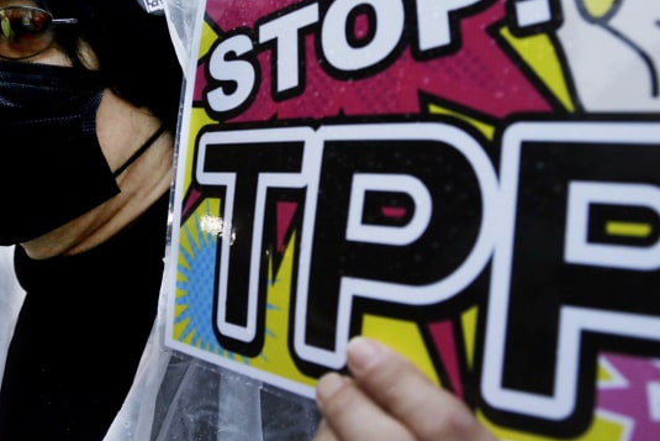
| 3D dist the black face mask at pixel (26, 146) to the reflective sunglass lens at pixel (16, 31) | 10 centimeters |
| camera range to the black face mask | 50 centimeters |
